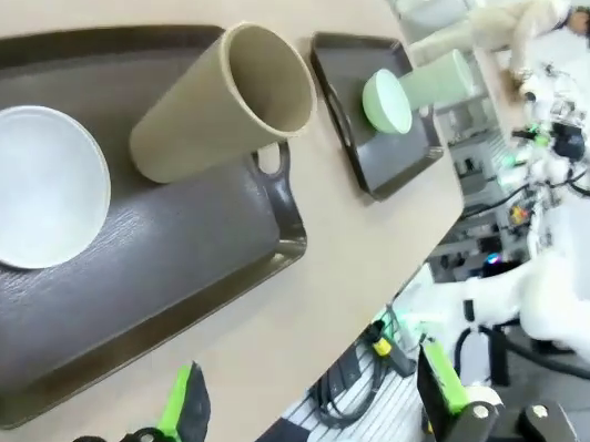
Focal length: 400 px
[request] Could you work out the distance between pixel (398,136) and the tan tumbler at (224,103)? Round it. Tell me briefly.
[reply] Around 64 cm, point to point.
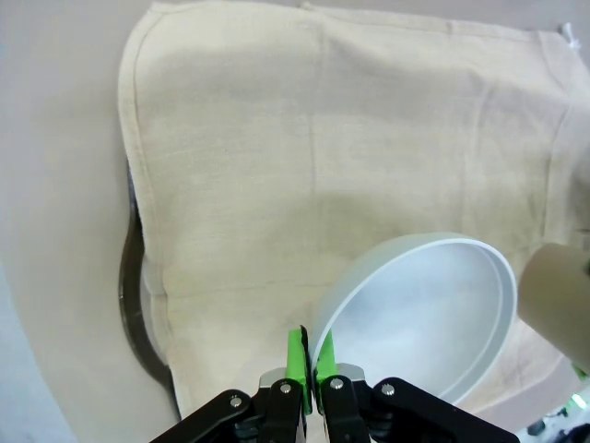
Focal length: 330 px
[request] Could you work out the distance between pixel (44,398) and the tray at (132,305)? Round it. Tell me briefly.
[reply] Around 13 cm, point to point.
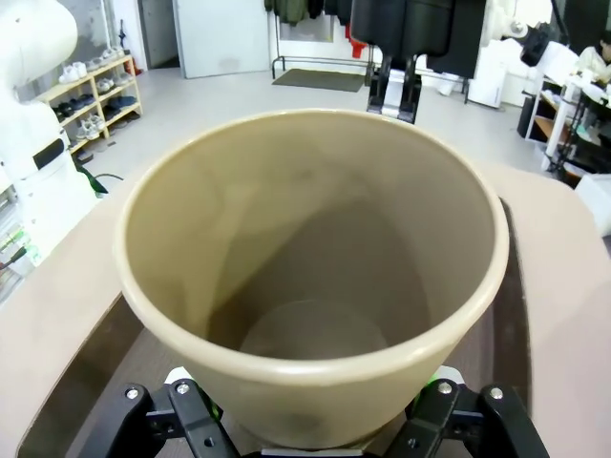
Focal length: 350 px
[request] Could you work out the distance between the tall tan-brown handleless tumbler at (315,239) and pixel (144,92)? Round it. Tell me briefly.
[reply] Around 415 cm, point to point.
